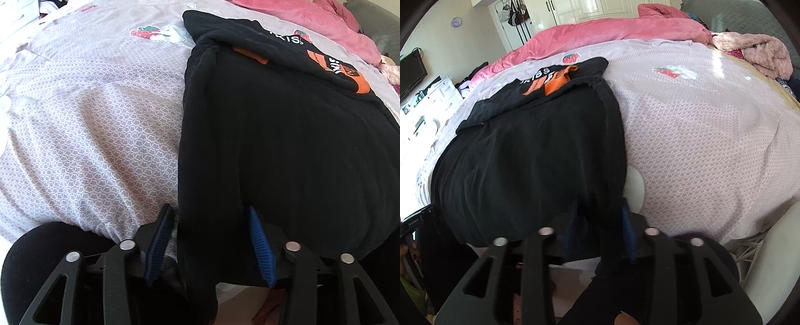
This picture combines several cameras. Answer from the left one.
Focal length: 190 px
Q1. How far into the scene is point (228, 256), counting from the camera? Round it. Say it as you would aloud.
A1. ten centimetres

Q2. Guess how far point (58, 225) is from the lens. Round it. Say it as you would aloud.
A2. ten centimetres

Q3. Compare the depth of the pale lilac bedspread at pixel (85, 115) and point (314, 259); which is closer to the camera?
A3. point (314, 259)

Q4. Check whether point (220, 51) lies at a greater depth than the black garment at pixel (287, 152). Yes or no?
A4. yes

